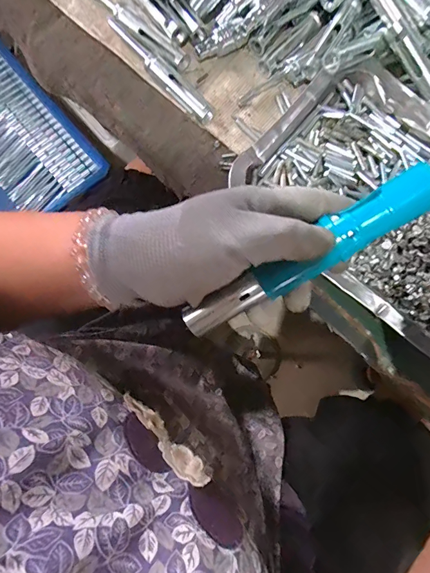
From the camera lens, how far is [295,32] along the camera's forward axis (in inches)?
13.56

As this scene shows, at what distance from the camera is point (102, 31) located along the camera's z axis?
1.153 feet

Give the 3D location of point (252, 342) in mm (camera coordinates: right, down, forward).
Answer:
(89, 133, 870)

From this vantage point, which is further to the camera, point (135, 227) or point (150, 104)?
point (150, 104)

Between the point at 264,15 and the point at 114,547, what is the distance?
408 millimetres

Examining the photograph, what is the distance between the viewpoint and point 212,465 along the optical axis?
1.077 feet

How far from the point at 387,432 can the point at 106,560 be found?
341 millimetres

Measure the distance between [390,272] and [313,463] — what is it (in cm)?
24.1

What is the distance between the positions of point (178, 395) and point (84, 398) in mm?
169

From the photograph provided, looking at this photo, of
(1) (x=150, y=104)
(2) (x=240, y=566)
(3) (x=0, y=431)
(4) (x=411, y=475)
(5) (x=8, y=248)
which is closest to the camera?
(3) (x=0, y=431)

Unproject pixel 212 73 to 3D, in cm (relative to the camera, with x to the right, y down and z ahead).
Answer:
(-0.2, -20.0, 34.4)

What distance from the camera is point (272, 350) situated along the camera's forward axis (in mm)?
870

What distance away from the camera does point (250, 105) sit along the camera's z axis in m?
0.34

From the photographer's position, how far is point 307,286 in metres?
0.25

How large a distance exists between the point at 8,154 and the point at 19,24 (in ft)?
1.13

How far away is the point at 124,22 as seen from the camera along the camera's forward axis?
33.9 cm

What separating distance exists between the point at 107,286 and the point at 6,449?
9.9 centimetres

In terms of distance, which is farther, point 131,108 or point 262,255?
point 131,108

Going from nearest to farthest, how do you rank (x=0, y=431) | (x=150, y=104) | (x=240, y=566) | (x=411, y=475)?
1. (x=0, y=431)
2. (x=240, y=566)
3. (x=150, y=104)
4. (x=411, y=475)

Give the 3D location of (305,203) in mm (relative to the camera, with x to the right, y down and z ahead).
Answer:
(56, -52, 229)

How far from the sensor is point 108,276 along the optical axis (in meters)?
0.22

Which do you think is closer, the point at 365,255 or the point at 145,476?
the point at 145,476

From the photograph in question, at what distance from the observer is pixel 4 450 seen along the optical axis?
0.17 m
